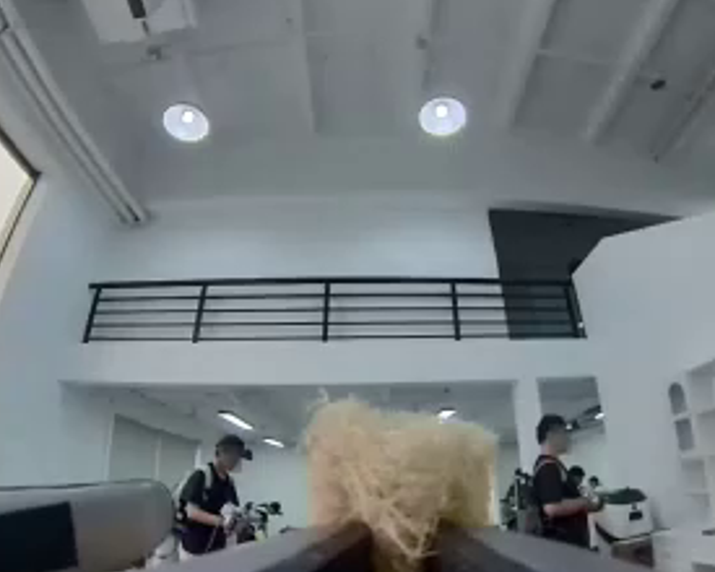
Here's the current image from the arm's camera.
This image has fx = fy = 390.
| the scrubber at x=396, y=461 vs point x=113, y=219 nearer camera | the scrubber at x=396, y=461 |
